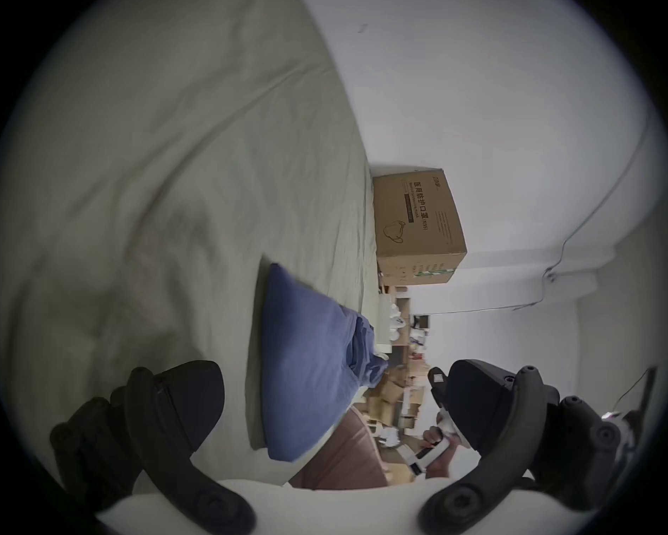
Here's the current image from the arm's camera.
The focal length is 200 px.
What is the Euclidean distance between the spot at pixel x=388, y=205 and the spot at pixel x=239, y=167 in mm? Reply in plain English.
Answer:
About 1112 mm.
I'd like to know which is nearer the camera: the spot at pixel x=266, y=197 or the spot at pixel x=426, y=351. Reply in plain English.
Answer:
The spot at pixel x=266, y=197.
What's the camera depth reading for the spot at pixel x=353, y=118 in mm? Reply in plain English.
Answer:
Roughly 798 mm from the viewpoint.
